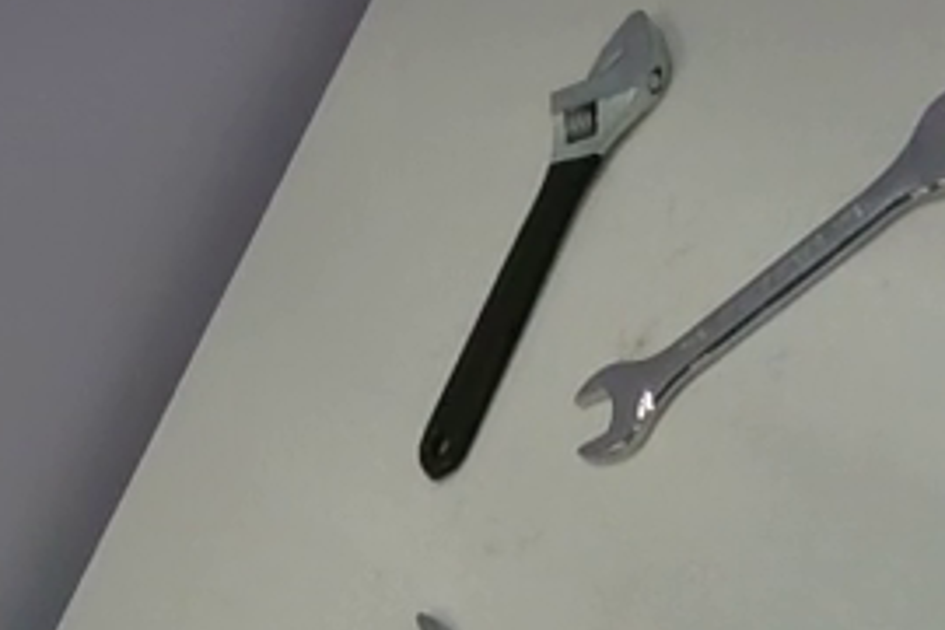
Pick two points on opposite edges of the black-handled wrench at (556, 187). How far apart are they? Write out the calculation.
Physical size ≈ 18.2 cm
Edge pixels: (420, 439), (649, 18)
Apparent size = sqrt((649 - 420)^2 + (439 - 18)^2) = 479 px
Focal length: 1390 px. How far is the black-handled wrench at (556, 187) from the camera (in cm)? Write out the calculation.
Depth = focal length * physical size / apparent size = 1390 * 18.2 / 479 = 52.8 cm
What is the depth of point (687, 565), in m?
0.435
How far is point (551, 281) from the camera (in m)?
0.524
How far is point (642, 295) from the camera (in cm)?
48.6
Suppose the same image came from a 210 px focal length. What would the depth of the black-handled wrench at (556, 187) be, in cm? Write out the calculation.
Depth = focal length * physical size / apparent size = 210 * 18.2 / 479 = 8.0 cm
